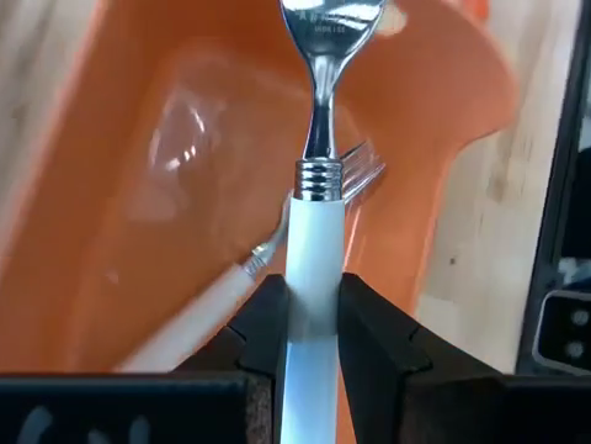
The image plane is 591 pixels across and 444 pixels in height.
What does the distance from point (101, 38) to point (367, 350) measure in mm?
107

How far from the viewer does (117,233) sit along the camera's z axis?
0.165 metres

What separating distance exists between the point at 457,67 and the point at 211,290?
0.434 feet

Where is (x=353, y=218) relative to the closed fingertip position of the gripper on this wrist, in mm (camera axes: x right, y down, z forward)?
(24, -22, 92)

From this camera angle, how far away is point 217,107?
184 millimetres

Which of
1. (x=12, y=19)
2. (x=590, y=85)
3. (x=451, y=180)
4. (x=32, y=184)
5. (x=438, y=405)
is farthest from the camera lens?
(x=590, y=85)

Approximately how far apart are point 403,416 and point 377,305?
27 millimetres

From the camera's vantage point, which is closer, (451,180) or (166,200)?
(166,200)

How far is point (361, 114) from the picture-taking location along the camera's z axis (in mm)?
196

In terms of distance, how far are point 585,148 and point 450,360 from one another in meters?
0.284

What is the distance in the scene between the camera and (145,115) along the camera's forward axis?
171 millimetres

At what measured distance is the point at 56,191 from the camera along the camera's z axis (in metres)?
0.110

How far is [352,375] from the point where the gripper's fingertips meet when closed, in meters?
0.030

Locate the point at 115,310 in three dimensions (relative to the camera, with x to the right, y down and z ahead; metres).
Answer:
(-0.076, 0.037, 0.163)

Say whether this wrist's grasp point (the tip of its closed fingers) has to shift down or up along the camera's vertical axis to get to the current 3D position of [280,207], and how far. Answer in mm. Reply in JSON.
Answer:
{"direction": "up", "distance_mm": 27}

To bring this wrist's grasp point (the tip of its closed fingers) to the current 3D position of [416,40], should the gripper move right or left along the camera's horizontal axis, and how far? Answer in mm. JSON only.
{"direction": "right", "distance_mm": 40}

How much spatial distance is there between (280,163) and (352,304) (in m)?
0.118

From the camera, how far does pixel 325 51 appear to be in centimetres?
9.0

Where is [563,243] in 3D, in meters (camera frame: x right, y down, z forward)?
(0.174, 0.014, 0.265)

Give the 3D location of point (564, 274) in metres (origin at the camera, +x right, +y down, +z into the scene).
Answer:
(0.171, 0.033, 0.259)

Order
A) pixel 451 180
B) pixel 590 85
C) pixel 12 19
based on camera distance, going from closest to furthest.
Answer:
pixel 12 19
pixel 451 180
pixel 590 85

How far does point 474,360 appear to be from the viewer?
2.55 inches

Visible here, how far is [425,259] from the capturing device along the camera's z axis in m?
0.163

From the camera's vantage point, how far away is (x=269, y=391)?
0.168 feet

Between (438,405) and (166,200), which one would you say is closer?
(438,405)

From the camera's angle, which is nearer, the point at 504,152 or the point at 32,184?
the point at 32,184

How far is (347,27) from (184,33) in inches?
4.16
